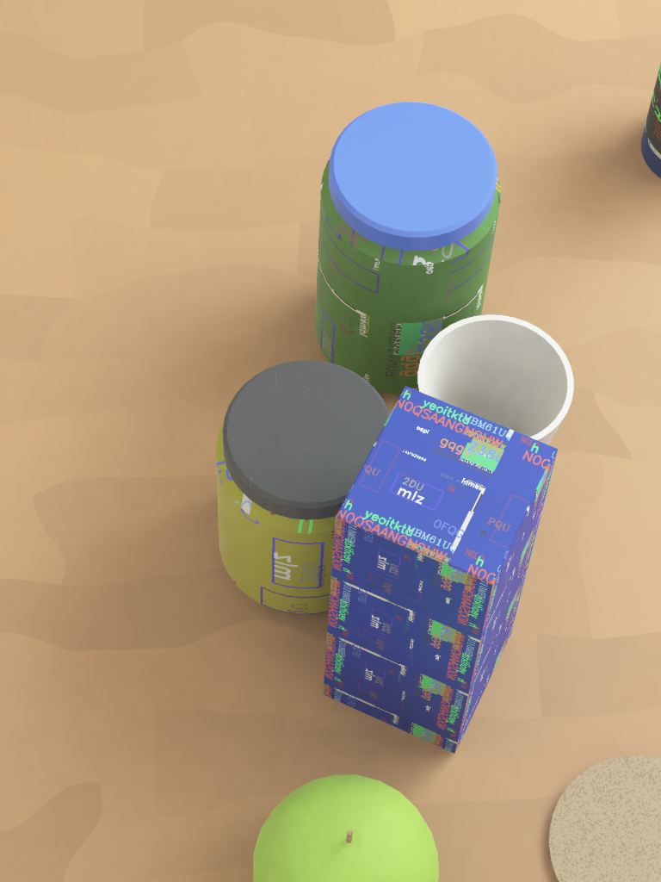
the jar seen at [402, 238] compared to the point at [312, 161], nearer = The jar seen at [402, 238]
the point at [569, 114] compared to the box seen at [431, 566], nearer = The box seen at [431, 566]
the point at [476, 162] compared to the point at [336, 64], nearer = The point at [476, 162]
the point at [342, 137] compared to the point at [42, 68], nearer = The point at [342, 137]
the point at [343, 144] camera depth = 102 centimeters
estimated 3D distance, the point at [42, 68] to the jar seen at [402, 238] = 32 centimeters
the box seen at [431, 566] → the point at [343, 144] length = 25 centimeters
